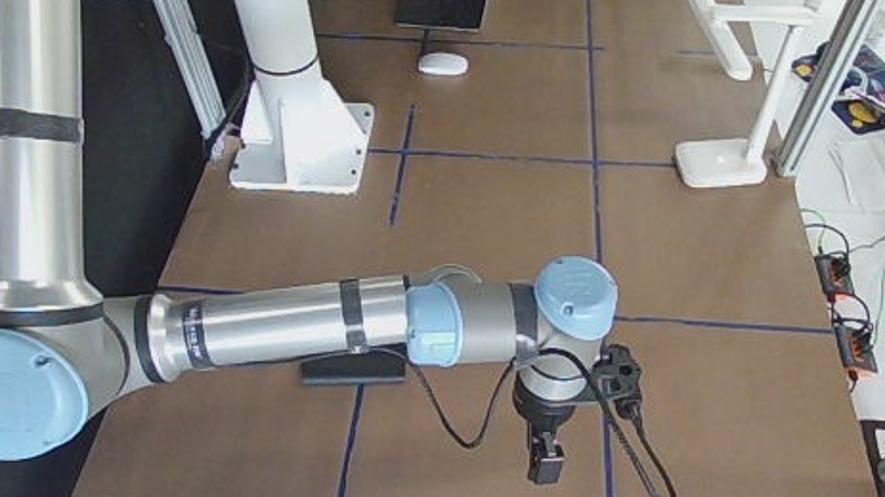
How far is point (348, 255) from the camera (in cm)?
131.7
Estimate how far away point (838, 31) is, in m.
1.205
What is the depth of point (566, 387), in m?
0.716
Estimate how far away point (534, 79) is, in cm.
162.6
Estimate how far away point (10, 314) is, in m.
0.560
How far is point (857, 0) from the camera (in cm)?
115.0
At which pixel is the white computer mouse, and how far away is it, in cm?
(442, 64), 163.1 cm
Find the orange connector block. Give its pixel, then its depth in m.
(851, 327), 1.298 m
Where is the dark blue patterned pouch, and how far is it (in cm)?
(864, 75), 176.2 cm
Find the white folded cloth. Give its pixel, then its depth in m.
(866, 174), 1.583 m
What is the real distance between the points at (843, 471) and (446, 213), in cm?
81.9
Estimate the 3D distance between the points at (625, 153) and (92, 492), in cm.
116.0
